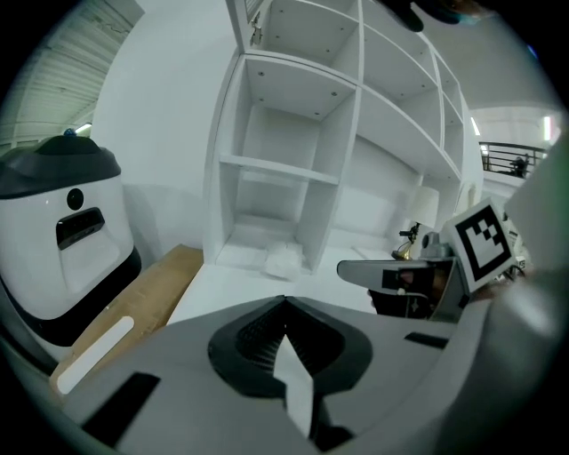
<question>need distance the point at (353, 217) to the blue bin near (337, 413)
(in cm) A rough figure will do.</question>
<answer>Not visible</answer>
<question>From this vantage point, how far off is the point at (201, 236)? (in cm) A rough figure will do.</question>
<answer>57</answer>
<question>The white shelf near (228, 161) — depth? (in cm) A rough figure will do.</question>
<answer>24</answer>
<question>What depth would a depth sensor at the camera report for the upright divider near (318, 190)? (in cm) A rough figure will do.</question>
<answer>39</answer>
